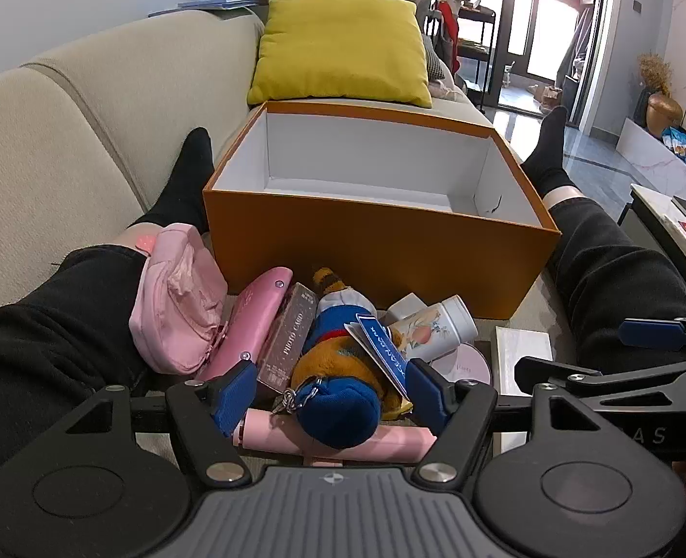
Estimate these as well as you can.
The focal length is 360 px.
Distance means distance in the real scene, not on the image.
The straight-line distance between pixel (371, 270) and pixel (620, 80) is 265.4 cm.
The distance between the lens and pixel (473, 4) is 148.9 cm.
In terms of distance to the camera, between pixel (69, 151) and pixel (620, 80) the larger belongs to pixel (620, 80).
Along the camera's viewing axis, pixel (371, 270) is 28.6 cm out.
